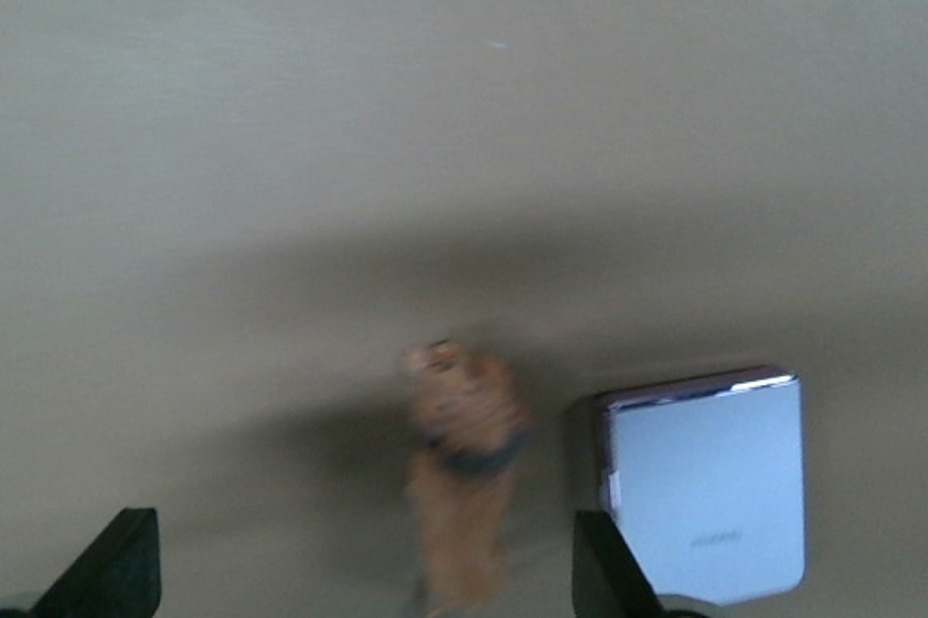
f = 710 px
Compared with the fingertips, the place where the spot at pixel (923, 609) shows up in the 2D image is lower.
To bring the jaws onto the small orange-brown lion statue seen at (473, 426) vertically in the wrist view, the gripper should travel 0.010 m up.
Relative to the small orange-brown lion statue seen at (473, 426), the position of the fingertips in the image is lower.
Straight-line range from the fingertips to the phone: 0.145 m.
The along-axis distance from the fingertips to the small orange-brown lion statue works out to 0.043 m.
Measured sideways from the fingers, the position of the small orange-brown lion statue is 0.028 m to the right.
